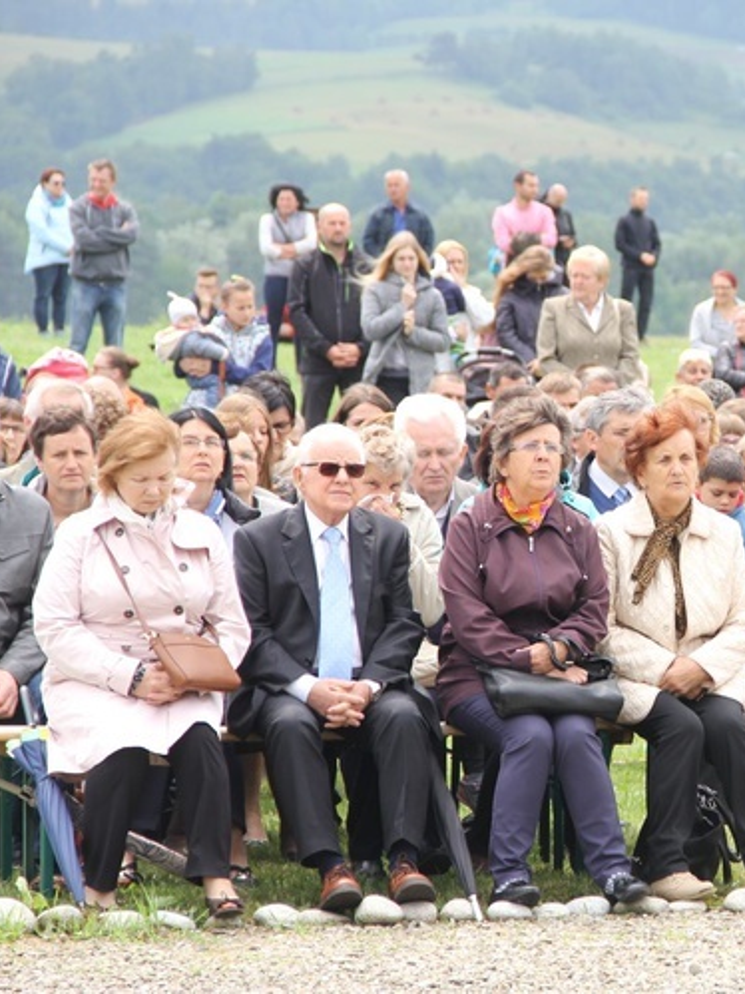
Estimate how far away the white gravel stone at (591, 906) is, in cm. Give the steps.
Opposite edges: (566, 906), (611, 906)
Physical span ≈ 14.7 cm
Span in the image = 611 - 566 = 45 px
Focal length ≈ 3750 px
Depth = focal length × physical span / span in the image = 3750 × 14.7 / 45 = 1225.0 cm
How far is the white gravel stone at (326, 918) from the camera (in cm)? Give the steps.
Opposite edges: (295, 917), (349, 918)
Physical span ≈ 17.6 cm
Span in the image = √((349 - 295)² + (918 - 917)²) = 54 px
Depth = focal length × physical span / span in the image = 3750 × 17.6 / 54 = 1222.2 cm
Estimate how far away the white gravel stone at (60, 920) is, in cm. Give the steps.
Opposite edges: (36, 922), (85, 918)
Physical span ≈ 15.6 cm
Span in the image = √((85 - 36)² + (922 - 918)²) = 49 px
Depth = focal length × physical span / span in the image = 3750 × 15.6 / 49 = 1193.9 cm
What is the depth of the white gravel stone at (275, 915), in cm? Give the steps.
Opposite edges: (252, 915), (299, 915)
Physical span ≈ 14.9 cm
Span in the image = 299 - 252 = 47 px
Depth = focal length × physical span / span in the image = 3750 × 14.9 / 47 = 1188.8 cm
